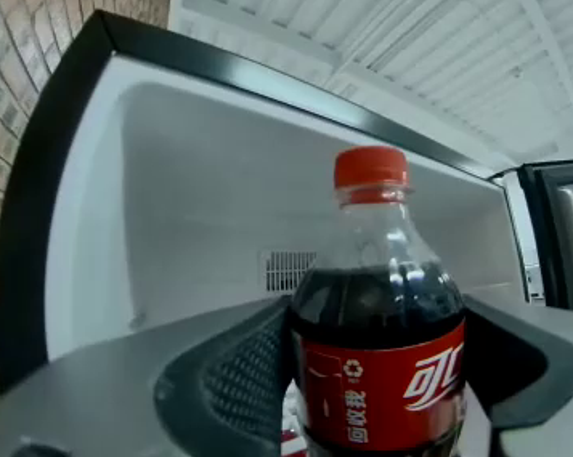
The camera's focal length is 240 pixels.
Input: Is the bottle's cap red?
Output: Yes, it is
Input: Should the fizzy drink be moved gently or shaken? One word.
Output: Gently
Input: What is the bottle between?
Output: The gripper's jaws
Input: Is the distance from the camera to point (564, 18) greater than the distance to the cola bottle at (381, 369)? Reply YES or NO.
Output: YES
